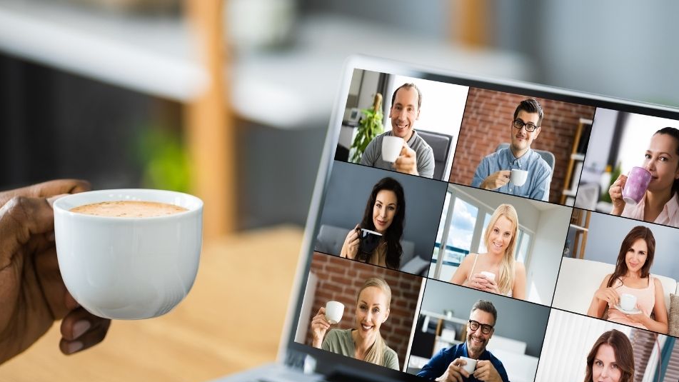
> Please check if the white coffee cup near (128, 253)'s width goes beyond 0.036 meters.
yes
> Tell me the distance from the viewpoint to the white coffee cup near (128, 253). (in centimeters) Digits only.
94.7
